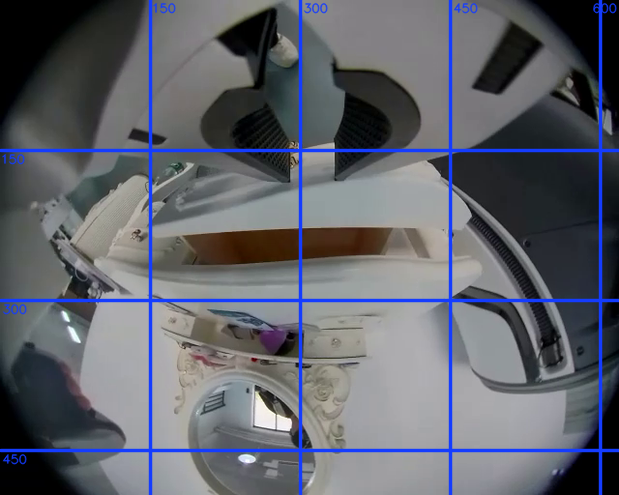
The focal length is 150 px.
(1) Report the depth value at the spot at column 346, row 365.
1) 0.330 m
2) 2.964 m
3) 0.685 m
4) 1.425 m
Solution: 1
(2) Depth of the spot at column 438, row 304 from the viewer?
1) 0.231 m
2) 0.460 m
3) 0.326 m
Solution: 1
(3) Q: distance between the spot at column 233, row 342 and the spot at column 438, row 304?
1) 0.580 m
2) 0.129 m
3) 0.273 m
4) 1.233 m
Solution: 1
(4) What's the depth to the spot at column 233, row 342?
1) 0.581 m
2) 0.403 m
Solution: 2
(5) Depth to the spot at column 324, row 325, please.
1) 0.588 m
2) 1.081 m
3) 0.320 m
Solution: 3
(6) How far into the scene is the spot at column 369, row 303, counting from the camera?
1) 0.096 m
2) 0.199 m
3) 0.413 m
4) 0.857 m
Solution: 2
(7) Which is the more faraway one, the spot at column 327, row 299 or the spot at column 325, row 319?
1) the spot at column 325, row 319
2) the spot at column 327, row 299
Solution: 1
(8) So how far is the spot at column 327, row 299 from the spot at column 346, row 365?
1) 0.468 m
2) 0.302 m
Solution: 2
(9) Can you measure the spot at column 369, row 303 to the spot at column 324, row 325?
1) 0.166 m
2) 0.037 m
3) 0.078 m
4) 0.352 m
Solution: 1
